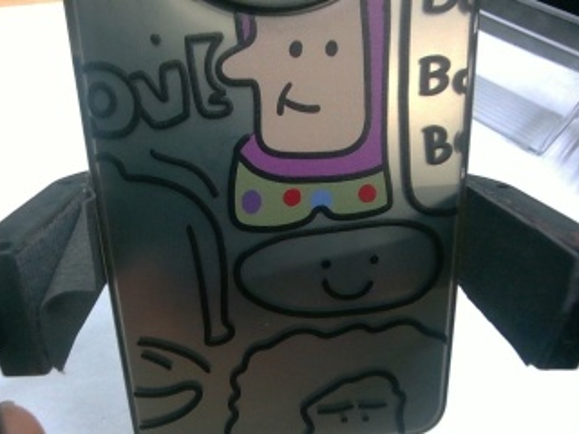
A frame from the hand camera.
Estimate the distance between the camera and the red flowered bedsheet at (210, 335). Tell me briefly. I can't spot any red flowered bedsheet.
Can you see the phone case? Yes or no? Yes.
